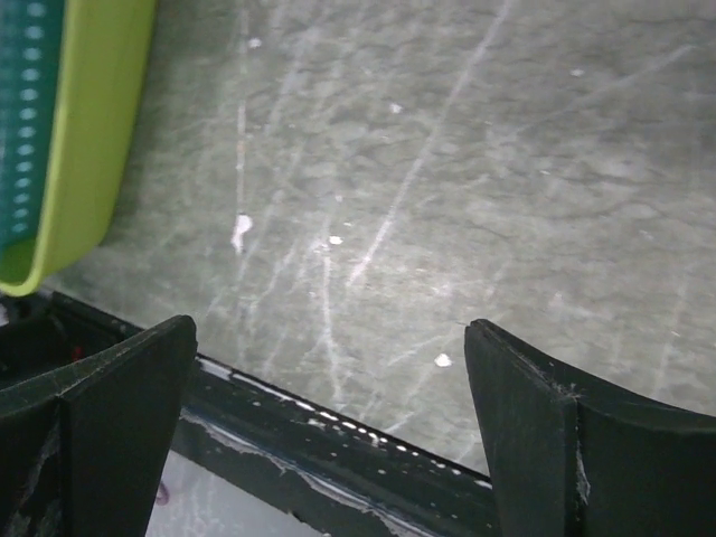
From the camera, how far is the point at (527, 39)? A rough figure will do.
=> 247 millimeters
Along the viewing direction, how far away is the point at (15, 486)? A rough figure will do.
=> 68 millimeters
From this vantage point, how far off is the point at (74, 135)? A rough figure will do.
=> 324 millimeters
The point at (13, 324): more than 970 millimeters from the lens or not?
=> No
